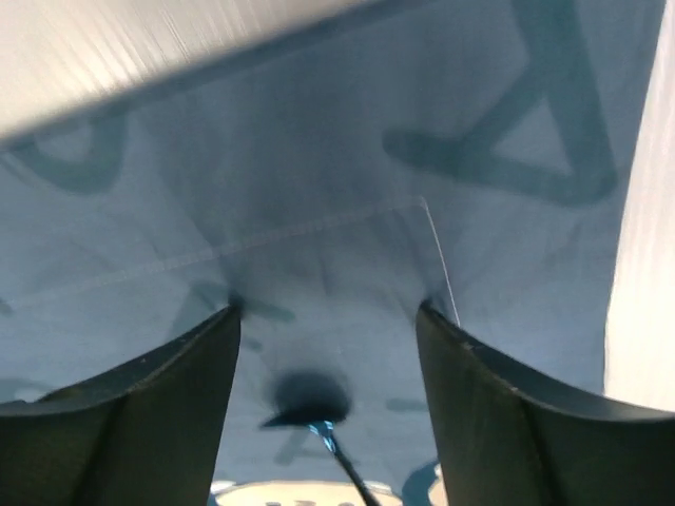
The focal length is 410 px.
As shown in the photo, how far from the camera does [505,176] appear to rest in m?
0.11

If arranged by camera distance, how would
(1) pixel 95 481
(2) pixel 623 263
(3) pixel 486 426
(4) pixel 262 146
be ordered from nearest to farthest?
(1) pixel 95 481 < (3) pixel 486 426 < (4) pixel 262 146 < (2) pixel 623 263

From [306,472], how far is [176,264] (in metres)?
0.19

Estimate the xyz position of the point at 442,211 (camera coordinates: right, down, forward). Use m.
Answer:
(0.030, -0.013, 0.116)

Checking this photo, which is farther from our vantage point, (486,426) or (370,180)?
(370,180)

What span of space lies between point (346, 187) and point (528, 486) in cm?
7.8

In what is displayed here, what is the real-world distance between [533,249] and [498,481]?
0.07 metres

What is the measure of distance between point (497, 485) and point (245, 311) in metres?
0.10

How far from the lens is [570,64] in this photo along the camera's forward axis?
0.289ft

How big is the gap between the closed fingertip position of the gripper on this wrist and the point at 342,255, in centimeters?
2.9

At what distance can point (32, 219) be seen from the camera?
125mm

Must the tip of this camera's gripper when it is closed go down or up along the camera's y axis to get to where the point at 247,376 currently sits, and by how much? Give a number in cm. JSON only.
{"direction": "down", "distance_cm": 3.3}

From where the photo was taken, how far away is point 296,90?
9.5 centimetres

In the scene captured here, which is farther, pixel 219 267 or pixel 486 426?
pixel 219 267

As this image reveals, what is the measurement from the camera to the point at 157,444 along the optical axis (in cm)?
7.8

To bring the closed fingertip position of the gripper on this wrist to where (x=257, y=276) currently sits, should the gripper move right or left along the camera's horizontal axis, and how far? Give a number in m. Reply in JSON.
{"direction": "left", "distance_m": 0.023}

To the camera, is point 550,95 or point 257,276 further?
point 257,276

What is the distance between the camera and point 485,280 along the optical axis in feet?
0.44

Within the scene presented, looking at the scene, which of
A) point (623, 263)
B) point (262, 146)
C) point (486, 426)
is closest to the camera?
point (486, 426)

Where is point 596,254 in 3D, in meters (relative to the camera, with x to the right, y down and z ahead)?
(0.079, -0.001, 0.125)

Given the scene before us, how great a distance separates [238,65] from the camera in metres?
0.09

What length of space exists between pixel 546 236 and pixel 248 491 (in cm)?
27.1

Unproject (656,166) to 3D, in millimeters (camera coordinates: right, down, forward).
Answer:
(82, -23, 104)

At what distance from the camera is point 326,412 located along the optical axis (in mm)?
202

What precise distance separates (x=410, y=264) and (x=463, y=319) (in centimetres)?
3.5

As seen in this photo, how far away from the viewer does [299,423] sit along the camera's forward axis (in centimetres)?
21.1

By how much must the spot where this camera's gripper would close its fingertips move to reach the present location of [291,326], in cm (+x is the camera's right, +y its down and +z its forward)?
(-1.3, 0.6, 0.7)
